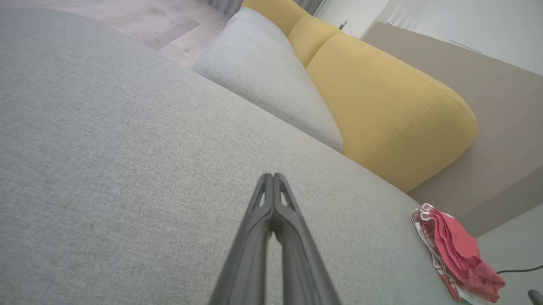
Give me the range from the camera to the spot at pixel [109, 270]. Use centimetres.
12.7 centimetres, roughly.
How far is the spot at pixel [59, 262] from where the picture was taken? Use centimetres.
11.6 centimetres from the camera.
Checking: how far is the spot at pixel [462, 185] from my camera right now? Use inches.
Estimated at 27.3 inches.
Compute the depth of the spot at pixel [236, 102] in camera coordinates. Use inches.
Approximately 15.2 inches.
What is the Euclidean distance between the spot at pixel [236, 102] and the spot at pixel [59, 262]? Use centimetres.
That's roughly 32.7 centimetres.
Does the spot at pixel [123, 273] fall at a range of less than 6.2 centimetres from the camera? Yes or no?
no
